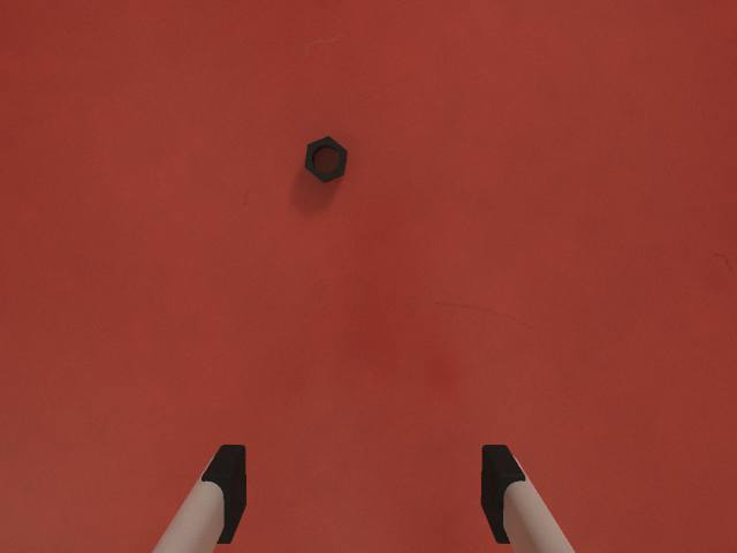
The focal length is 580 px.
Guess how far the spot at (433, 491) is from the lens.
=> 8.0 inches.
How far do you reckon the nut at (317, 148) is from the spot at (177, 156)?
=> 1.9 inches.
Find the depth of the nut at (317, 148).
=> 7.4 inches.
